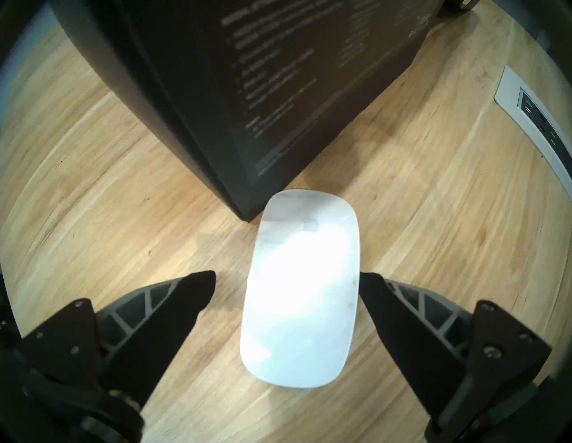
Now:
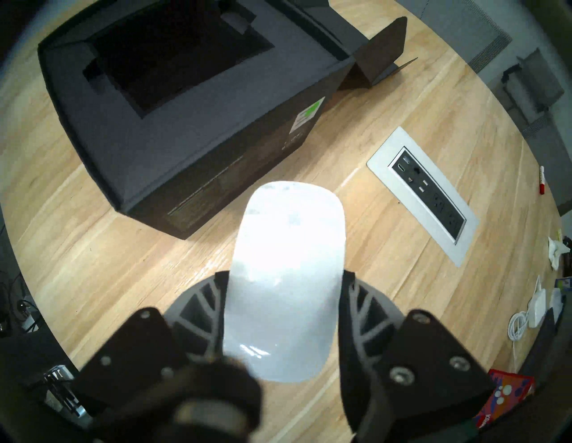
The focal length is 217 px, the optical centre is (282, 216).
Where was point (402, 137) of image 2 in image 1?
[514, 77]
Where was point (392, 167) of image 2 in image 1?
[521, 108]
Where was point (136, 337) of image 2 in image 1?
on the gripper
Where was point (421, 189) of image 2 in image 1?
[553, 143]
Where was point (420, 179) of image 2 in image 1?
[548, 129]
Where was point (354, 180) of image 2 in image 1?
[488, 118]
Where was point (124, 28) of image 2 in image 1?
out of view
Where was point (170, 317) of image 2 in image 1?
on the gripper
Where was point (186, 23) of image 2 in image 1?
out of view
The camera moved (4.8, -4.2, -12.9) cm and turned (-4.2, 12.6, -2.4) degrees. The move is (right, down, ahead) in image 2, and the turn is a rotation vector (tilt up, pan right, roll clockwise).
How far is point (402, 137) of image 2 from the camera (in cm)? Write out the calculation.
Same point in image 1: (514, 77)
Lens distortion: too large to triangulate
Depth by eye ≈ 36.4 cm
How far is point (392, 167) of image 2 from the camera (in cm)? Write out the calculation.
Same point in image 1: (521, 108)
Lens distortion: too large to triangulate
Depth by eye ≈ 34.5 cm
